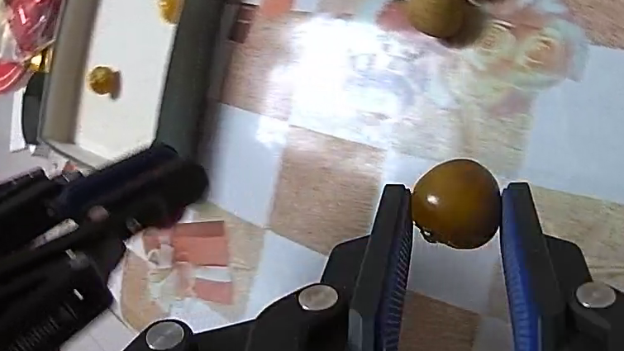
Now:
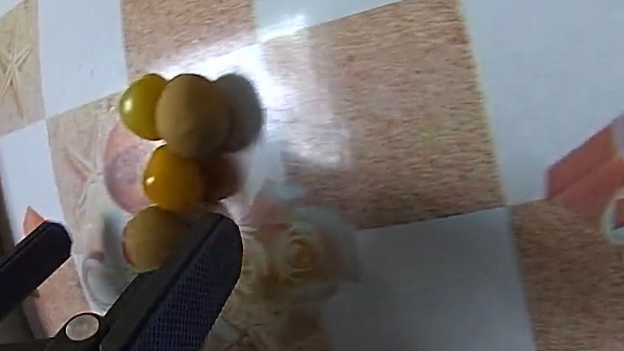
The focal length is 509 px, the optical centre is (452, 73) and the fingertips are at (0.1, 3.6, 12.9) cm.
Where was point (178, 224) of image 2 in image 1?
[461, 1]
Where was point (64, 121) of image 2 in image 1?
out of view
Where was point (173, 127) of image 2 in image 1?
out of view
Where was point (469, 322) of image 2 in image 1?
out of view
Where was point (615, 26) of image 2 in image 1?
out of view
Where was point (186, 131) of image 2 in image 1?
out of view
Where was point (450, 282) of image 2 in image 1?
out of view
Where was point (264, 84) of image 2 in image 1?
out of view
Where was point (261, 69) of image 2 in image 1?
out of view
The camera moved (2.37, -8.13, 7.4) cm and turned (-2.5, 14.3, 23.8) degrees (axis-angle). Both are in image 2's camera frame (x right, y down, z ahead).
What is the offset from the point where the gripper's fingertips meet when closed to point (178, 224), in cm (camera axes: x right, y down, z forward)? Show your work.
Match in image 1: (461, 1)
Lens distortion: too large to triangulate
Estimated depth: about 14.8 cm
Right of the camera: about -9.2 cm
Down from the camera: about 5.1 cm
Offset = (right, down, depth) - fingertips = (-9.2, 5.1, 14.8) - (0.1, 3.6, 12.9) = (-9.3, 1.5, 1.9) cm
Is that point where the fingertips would close? no
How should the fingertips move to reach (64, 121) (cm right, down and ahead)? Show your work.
Match in image 1: out of view, so can't triangulate
Estimated depth: about 17.7 cm
Right of the camera: about -17.2 cm
Down from the camera: about 2.1 cm
Offset = (right, down, depth) - fingertips = (-17.2, 2.1, 17.7) - (0.1, 3.6, 12.9) = (-17.3, -1.5, 4.8) cm
Is that point where the fingertips would close? no
